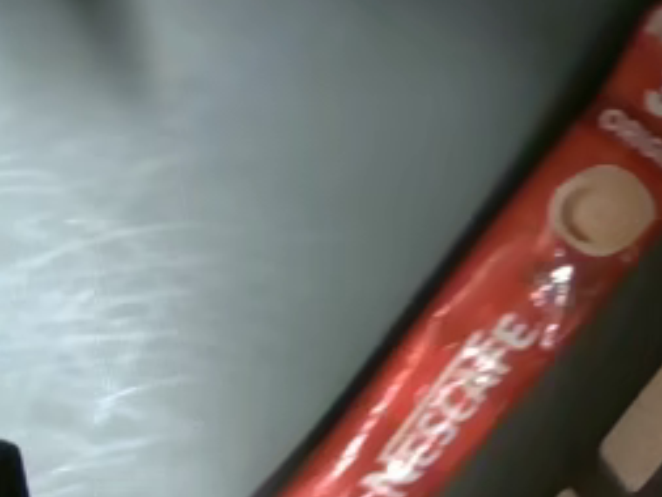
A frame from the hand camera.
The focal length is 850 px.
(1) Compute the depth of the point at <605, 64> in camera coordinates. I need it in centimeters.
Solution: About 14.7 cm from the camera.
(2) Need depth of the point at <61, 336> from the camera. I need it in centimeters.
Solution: That's 16.1 cm.
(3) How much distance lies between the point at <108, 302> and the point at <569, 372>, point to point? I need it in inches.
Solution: Just about 3.6 in.
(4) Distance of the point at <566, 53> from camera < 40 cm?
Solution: Yes.
